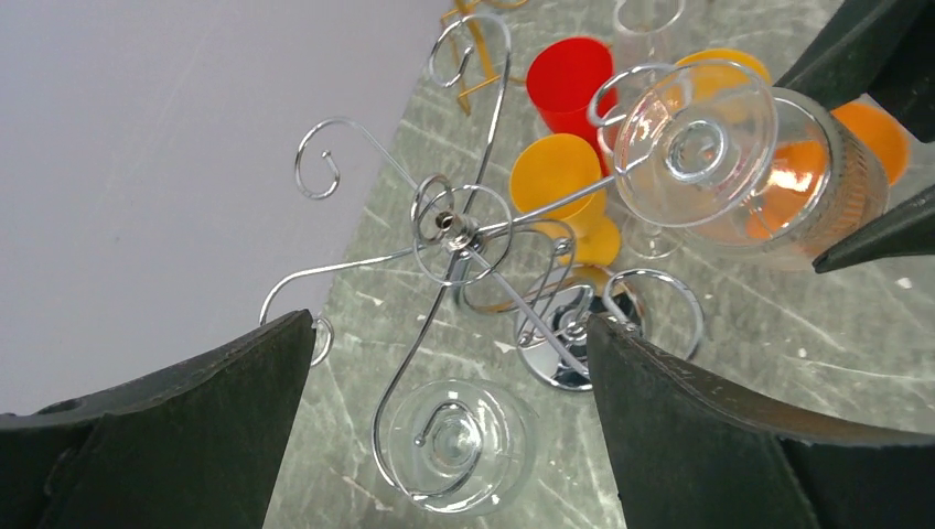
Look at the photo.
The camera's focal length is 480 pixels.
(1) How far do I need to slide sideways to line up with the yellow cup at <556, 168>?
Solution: 9.1 centimetres right to line up with the yellow cup at <556, 168>.
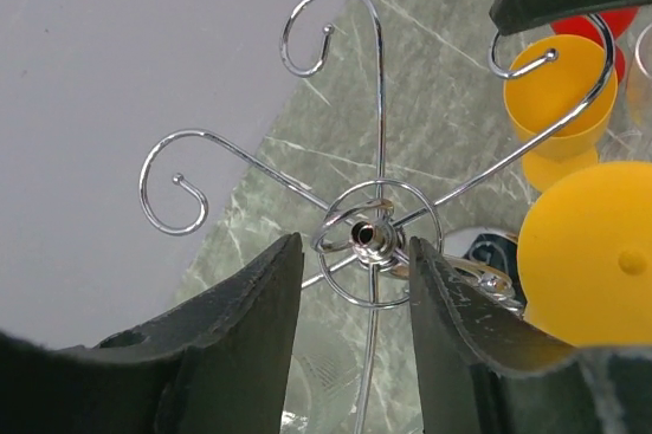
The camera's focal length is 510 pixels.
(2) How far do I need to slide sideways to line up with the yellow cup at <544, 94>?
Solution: 15.1 centimetres right to line up with the yellow cup at <544, 94>.
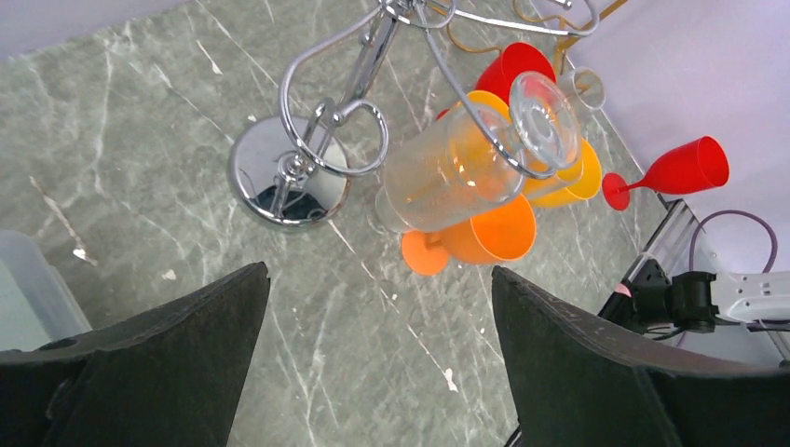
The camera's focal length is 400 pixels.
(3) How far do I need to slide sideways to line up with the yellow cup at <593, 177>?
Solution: 25.2 centimetres right to line up with the yellow cup at <593, 177>.
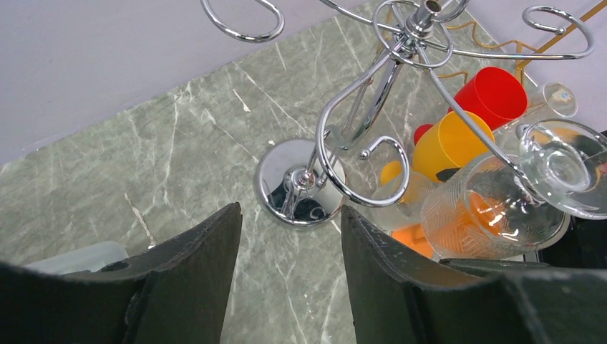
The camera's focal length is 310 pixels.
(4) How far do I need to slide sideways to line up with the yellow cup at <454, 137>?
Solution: 21.7 centimetres right to line up with the yellow cup at <454, 137>.
